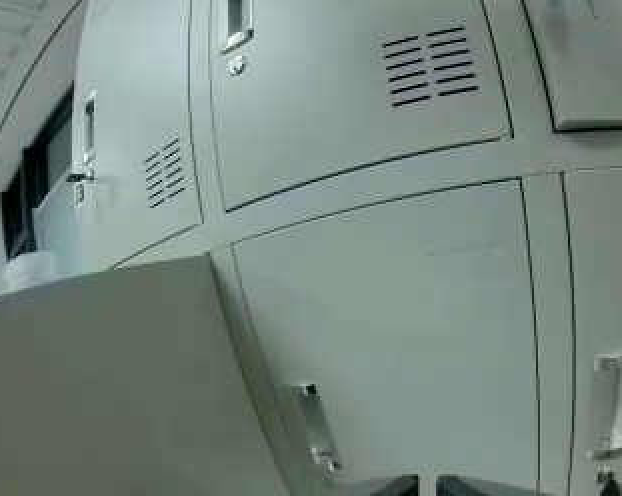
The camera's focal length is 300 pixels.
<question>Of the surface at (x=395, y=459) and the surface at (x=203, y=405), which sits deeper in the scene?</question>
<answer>the surface at (x=203, y=405)</answer>
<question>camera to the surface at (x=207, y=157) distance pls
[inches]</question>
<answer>13.0 inches</answer>
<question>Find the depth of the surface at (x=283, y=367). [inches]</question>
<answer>11.7 inches</answer>
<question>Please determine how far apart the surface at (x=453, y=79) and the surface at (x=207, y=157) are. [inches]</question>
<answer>9.5 inches</answer>
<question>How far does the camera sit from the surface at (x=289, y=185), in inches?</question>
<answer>11.2 inches</answer>
